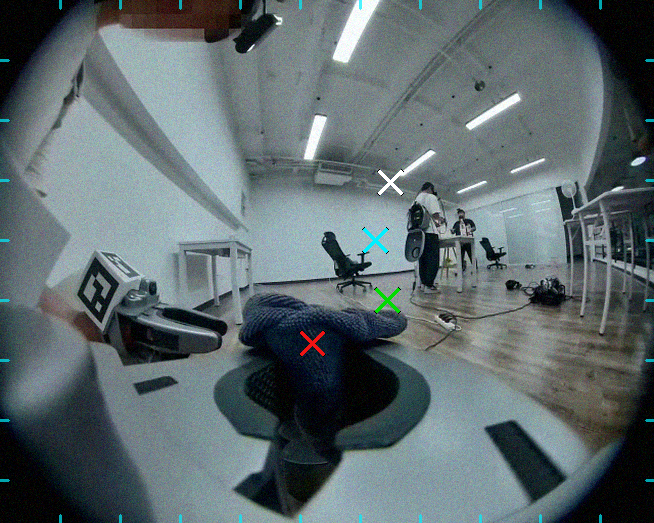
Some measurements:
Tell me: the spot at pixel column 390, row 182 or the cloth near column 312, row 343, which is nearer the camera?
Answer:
cloth near column 312, row 343
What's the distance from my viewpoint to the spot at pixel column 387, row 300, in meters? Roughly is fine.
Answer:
1.8
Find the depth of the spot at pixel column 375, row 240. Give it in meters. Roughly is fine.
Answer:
4.5
